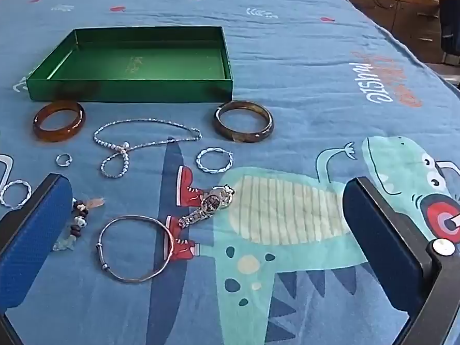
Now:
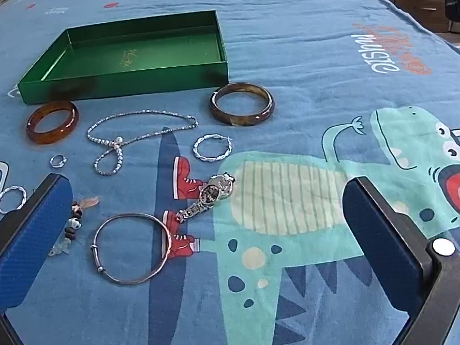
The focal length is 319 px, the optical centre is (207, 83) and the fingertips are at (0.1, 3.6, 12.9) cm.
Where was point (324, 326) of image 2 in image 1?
[313, 326]
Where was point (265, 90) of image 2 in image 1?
[266, 110]
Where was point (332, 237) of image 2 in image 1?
[321, 249]
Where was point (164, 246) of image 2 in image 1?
[166, 248]
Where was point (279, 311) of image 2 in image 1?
[272, 311]
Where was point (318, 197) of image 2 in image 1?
[309, 213]
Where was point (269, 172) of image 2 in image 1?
[266, 187]
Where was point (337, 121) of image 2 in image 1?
[331, 145]
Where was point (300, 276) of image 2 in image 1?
[292, 281]
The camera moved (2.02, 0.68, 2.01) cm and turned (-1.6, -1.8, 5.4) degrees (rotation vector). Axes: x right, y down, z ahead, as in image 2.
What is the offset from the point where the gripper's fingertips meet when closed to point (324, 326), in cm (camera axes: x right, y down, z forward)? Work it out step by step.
In image 1: (313, 326)
Lens distortion: too large to triangulate
Depth ≈ 15.8 cm
Right of the camera ≈ 7.9 cm
Down from the camera ≈ 16.3 cm
Offset = (right, down, depth) − fingertips = (7.9, 16.3, 15.8) − (0.1, 3.6, 12.9) = (7.8, 12.7, 2.9) cm
Between the fingers? no
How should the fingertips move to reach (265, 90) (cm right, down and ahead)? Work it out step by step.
In image 1: (266, 110)
Lens distortion: too large to triangulate
Depth ≈ 38.4 cm
Right of the camera = (x − centre x) × depth ÷ focal length = (265 − 207) × 38.4 ÷ 319 = 7.0 cm
Down from the camera = (y − centre y) × depth ÷ focal length = (90 − 83) × 38.4 ÷ 319 = 0.8 cm
Offset = (right, down, depth) − fingertips = (7.0, 0.8, 38.4) − (0.1, 3.6, 12.9) = (6.9, -2.8, 25.5) cm
Between the fingers? no
